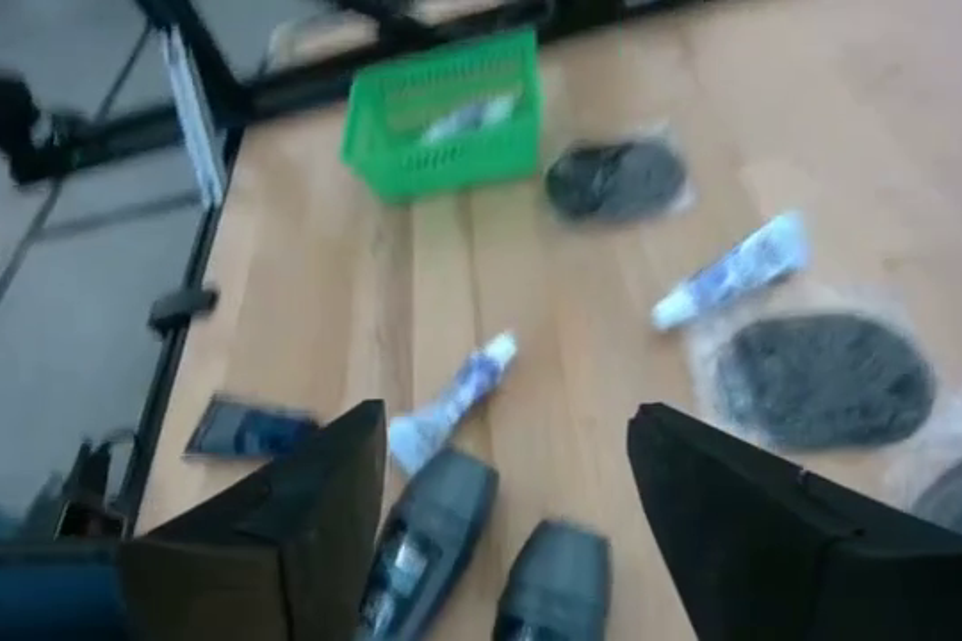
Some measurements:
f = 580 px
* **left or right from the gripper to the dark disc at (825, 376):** right
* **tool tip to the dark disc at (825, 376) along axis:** 0.17 metres
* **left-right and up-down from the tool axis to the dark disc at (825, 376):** right 0.18 metres, down 0.07 metres
